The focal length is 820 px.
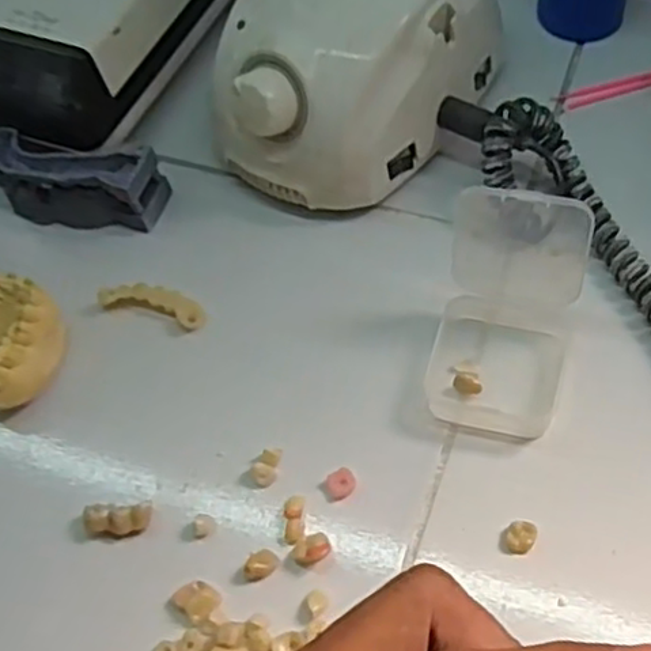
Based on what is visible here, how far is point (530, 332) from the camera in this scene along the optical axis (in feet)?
1.191

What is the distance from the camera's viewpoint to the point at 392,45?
374mm

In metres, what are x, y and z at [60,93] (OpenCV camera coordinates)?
(-0.117, -0.105, 0.405)

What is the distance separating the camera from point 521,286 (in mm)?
376

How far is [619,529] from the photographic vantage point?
0.309 m

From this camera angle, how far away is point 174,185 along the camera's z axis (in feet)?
1.442

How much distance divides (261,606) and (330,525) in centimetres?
4.0

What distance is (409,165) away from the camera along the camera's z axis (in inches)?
15.83

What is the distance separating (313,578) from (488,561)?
0.069 metres

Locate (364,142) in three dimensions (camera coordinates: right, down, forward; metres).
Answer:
(0.020, -0.084, 0.384)

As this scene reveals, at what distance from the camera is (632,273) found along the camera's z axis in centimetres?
35.6

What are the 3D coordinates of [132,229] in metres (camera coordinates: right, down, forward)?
(-0.091, -0.047, 0.428)

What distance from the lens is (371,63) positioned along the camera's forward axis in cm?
37.1

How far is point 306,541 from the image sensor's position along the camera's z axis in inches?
12.74
